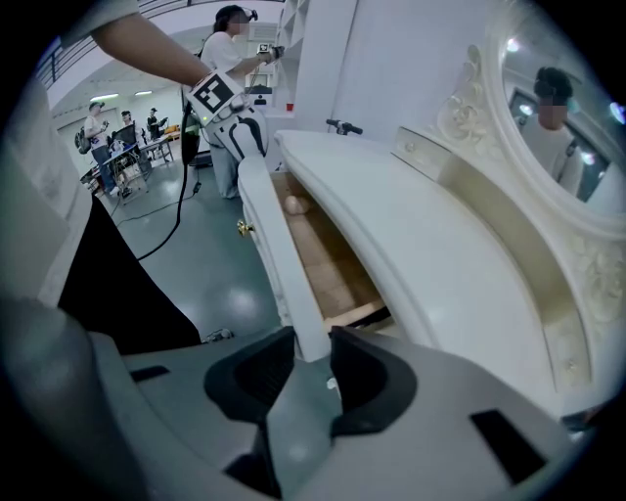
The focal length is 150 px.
depth reading for the spot at pixel (314, 272) = 242 millimetres.
the spot at pixel (212, 265) distance from viewpoint = 892 millimetres.
the spot at pixel (378, 121) depth estimate = 460 millimetres.
depth of the spot at pixel (346, 341) = 74 millimetres.
distance to the spot at pixel (324, 245) minus distance to the spot at pixel (298, 301) = 171 millimetres.
the spot at pixel (353, 341) depth (from camera) = 72 millimetres.
